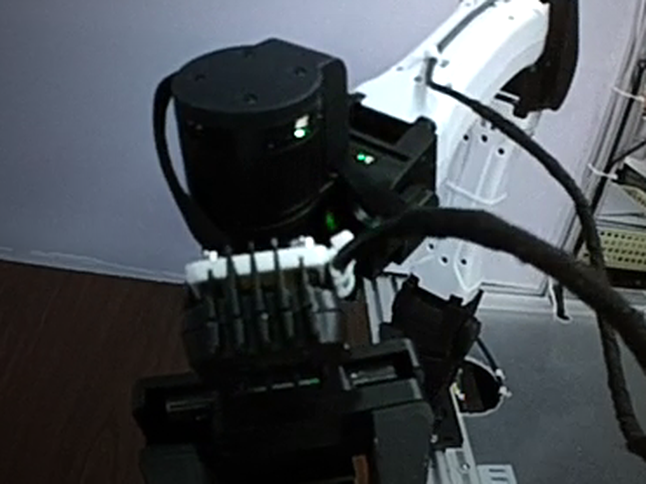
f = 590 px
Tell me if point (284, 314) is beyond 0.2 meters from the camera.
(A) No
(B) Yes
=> A
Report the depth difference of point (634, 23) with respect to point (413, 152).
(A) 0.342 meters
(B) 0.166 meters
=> A
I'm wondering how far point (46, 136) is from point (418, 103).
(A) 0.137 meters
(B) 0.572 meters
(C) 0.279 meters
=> B
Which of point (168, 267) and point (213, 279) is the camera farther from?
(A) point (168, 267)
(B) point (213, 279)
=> A
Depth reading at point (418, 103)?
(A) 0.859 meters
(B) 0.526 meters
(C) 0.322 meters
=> C
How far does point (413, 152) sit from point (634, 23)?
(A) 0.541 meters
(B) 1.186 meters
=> A
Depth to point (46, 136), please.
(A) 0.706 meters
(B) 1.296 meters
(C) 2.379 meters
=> A
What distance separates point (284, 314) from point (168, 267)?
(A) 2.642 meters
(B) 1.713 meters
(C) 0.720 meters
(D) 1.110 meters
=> C
